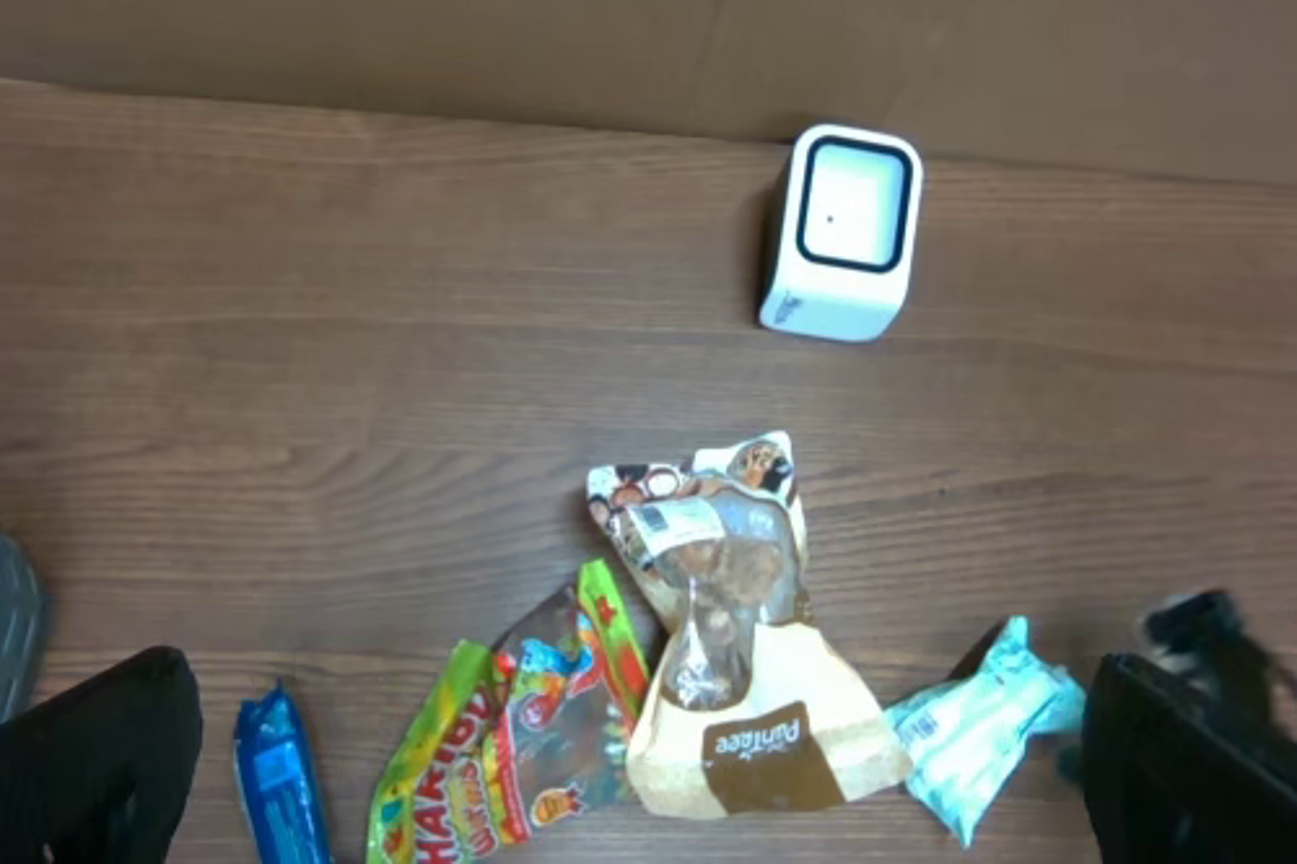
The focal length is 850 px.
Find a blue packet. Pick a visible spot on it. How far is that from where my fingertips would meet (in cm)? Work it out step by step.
Where the fingertips would meet: pixel (626, 698), depth ≈ 9.5 cm
Blue packet: pixel (273, 748), depth ≈ 43.0 cm
Ahead = object depth - fingertip depth = 43.0 - 9.5 = 33.5 cm
Right of the fingertips ≈ -18.5 cm
Down from the fingertips ≈ 14.6 cm
Total distance = √(ahead² + right² + down²) = √(33.5² + (-18.5)² + 14.6²) = 41.0 cm
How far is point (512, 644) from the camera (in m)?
0.460
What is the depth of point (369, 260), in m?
0.573
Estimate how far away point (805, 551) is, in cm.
52.5
